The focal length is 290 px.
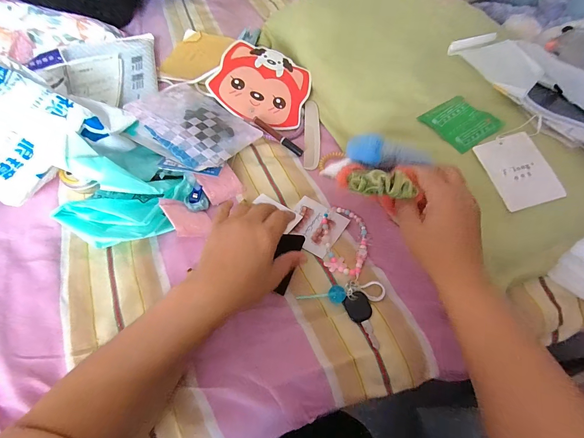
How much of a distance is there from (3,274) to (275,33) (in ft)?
2.068

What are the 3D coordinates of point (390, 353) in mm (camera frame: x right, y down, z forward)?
(109, 147, 313)

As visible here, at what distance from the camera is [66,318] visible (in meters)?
0.318

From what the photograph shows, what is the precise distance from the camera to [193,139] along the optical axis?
0.415 m

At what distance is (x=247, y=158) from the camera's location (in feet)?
1.539

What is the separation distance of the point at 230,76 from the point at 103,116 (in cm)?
21.2

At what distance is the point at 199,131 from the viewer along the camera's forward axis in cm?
42.8

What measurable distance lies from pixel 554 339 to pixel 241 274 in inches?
15.68

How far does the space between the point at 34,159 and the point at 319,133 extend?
403mm

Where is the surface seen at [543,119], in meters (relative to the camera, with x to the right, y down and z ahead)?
(0.324, -0.129, 0.368)

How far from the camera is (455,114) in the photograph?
39.0cm

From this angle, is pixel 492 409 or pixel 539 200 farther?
pixel 539 200

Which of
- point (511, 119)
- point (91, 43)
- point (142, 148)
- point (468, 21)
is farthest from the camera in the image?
point (91, 43)

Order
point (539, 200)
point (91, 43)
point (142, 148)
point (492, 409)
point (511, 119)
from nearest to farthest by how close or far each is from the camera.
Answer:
point (492, 409)
point (539, 200)
point (511, 119)
point (142, 148)
point (91, 43)

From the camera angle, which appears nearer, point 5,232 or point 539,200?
point 539,200

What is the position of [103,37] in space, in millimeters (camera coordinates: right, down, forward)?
(-405, -391, 612)

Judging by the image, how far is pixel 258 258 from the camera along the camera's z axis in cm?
26.0

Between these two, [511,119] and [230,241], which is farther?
[511,119]

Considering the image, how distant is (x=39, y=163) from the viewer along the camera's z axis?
0.351 m

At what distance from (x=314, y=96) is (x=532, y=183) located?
364mm

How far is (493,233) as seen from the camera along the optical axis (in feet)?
1.097

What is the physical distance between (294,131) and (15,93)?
14.76 inches

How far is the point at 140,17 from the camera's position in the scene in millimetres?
743
